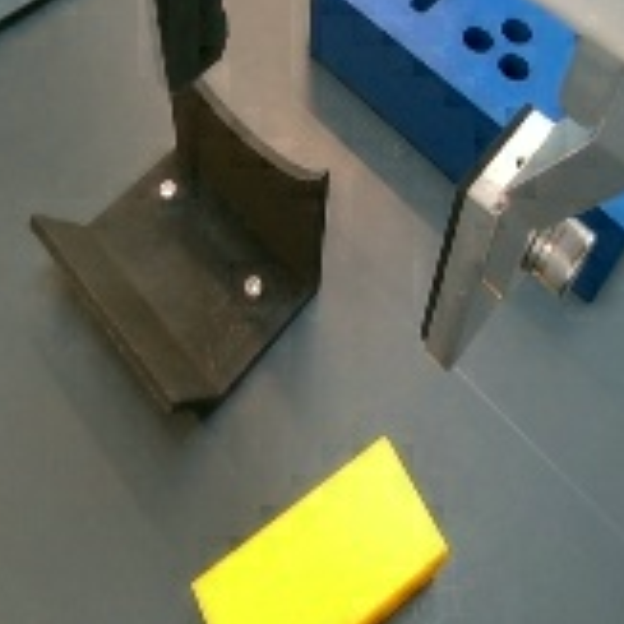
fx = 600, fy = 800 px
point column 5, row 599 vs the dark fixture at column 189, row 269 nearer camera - point column 5, row 599
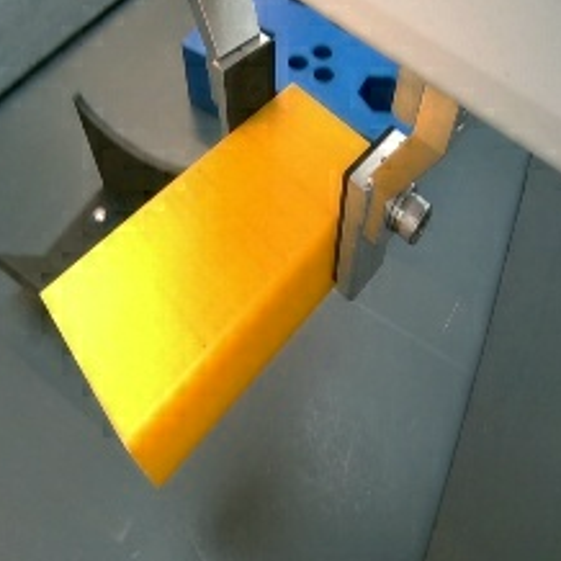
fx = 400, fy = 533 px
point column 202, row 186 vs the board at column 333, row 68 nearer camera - point column 202, row 186
